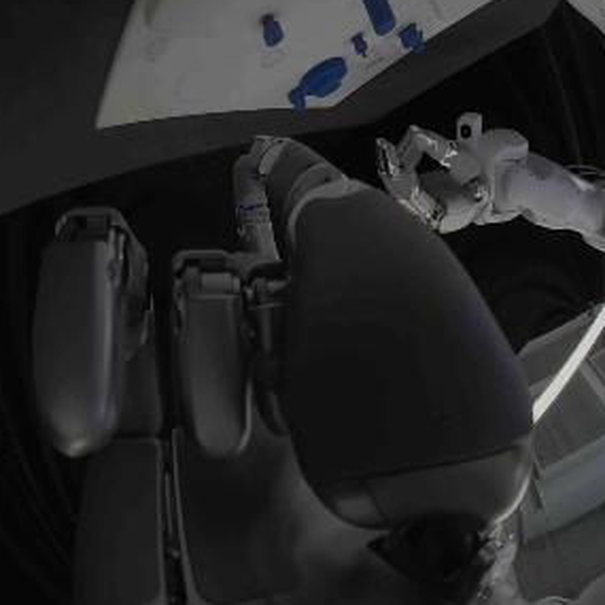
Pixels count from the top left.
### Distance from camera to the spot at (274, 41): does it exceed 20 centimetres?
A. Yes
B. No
B. No

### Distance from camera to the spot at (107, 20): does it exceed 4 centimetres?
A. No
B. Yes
B. Yes

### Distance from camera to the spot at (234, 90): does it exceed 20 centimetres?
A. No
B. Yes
B. Yes

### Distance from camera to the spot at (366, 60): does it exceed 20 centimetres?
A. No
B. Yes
B. Yes

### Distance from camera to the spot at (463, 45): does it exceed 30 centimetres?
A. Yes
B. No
A. Yes

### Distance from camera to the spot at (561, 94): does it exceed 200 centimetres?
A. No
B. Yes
A. No

